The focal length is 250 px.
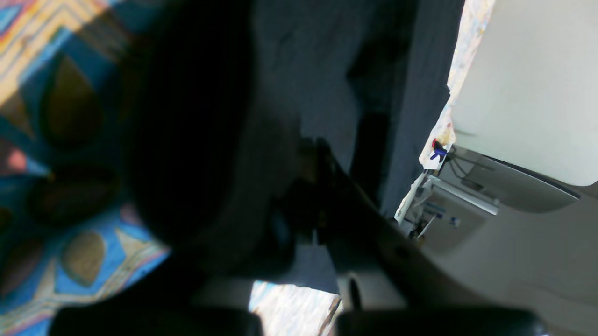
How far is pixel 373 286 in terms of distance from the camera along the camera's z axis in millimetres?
68

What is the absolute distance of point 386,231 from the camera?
0.237 ft

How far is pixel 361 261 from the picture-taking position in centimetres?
7.4

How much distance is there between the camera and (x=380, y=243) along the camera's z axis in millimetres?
69
